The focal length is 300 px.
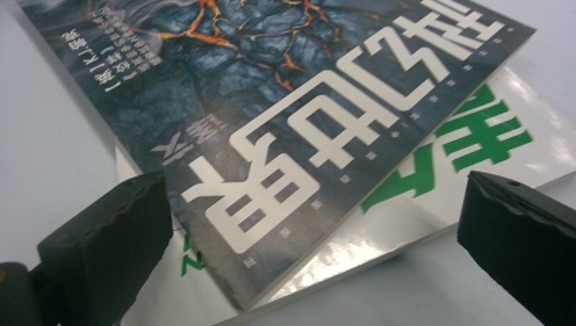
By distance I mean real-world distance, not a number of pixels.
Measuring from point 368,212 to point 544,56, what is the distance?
0.159m

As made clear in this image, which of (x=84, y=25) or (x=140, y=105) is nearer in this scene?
(x=140, y=105)

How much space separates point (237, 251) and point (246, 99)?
6.4 cm

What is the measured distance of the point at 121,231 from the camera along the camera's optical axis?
6.4 cm

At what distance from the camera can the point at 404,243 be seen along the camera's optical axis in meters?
0.099

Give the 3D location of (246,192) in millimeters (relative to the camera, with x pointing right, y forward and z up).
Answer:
(-15, 106, -11)

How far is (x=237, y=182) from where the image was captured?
10.8 cm

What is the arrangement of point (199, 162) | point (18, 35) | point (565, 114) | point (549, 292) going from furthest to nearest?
point (18, 35) > point (565, 114) > point (199, 162) > point (549, 292)

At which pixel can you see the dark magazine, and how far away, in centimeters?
(299,122), 12.0 centimeters

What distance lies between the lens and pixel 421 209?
10.6cm

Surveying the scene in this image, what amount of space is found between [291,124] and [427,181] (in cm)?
5.7

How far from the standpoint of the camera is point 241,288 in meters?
0.090

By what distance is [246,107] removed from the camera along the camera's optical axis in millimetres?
125

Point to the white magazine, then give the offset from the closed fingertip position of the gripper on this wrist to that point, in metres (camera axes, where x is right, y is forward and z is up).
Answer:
(435,177), offset (0.048, 0.000, 0.001)

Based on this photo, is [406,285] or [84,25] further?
[84,25]

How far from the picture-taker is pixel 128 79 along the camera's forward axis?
13.6 cm

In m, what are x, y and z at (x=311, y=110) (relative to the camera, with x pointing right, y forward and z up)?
(0.010, 0.123, 0.021)

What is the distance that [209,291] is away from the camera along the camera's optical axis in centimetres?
9.2

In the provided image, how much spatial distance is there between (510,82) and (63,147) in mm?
219
